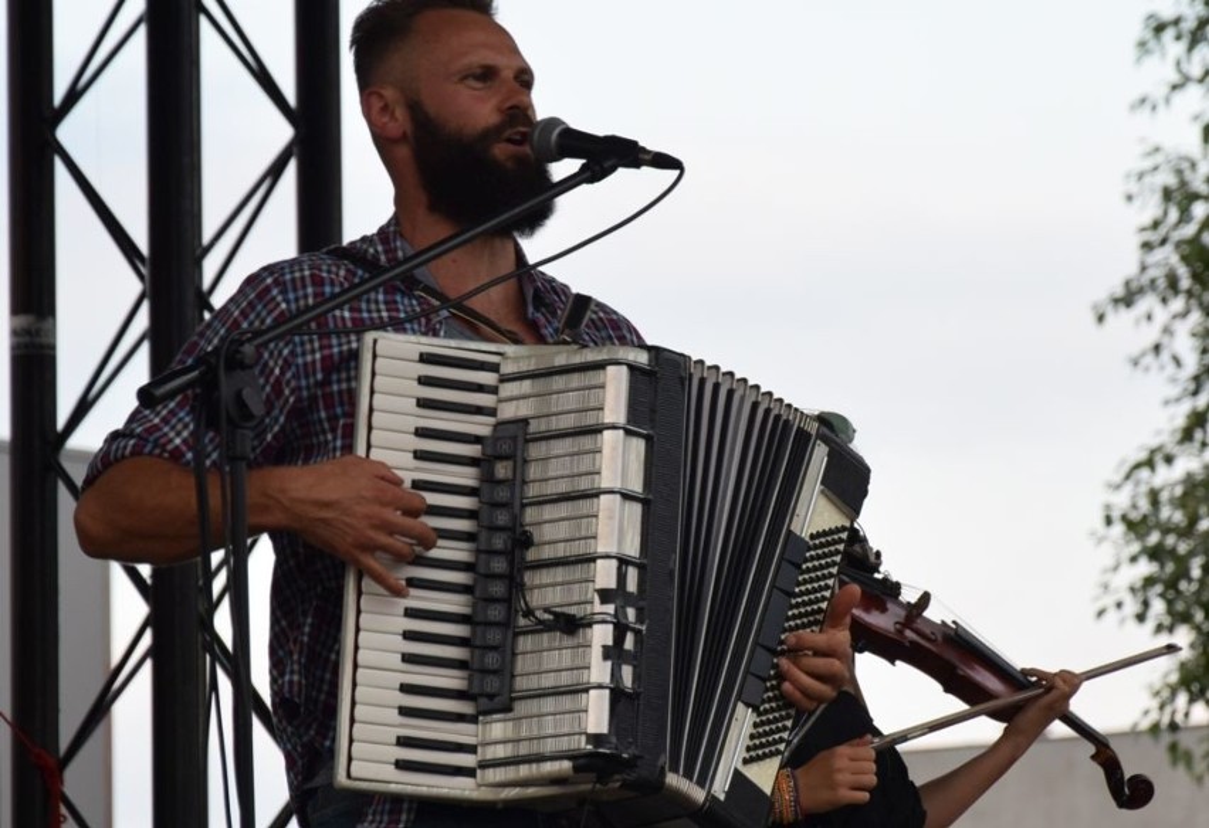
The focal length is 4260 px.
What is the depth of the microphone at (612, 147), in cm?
548.4
